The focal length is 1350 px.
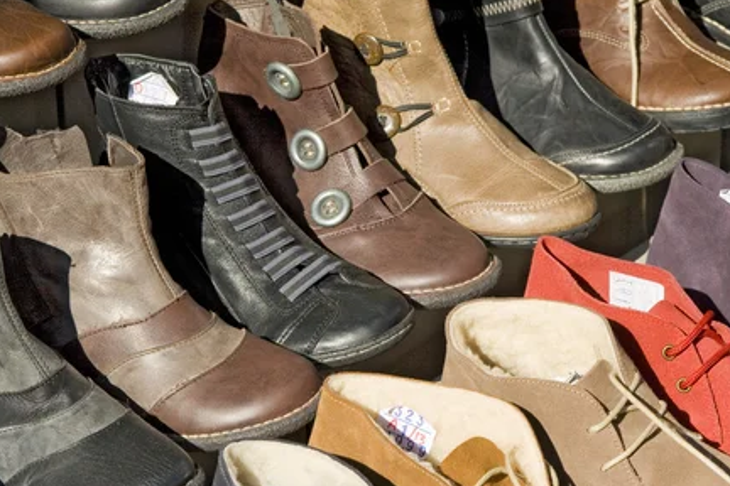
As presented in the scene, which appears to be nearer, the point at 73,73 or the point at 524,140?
the point at 73,73

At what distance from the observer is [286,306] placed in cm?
208

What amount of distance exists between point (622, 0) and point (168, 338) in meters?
1.38

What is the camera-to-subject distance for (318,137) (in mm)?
2245

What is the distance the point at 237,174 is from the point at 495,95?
0.77 m

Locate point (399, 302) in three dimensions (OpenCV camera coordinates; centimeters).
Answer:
(5, 9, 212)

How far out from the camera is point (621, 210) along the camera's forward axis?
8.85 ft

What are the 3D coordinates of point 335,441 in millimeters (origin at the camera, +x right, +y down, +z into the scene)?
(-38, 255, 1737)

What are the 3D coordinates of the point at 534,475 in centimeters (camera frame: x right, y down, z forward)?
(22, 29, 171)

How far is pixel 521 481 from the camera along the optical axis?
5.66 feet

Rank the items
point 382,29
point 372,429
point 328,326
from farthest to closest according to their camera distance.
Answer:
1. point 382,29
2. point 328,326
3. point 372,429

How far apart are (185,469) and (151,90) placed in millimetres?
635

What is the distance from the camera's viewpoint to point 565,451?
1.82 meters

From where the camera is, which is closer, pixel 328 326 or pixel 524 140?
pixel 328 326

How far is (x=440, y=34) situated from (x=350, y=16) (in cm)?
24

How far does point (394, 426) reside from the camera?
1.78 meters

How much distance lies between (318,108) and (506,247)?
45 centimetres

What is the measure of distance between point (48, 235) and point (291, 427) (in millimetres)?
432

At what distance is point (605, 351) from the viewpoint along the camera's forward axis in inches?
73.6

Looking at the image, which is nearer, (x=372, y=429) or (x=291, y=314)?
(x=372, y=429)

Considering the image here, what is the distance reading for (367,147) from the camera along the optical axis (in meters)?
2.32

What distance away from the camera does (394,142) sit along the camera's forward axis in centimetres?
251

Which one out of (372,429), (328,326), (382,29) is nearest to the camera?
(372,429)
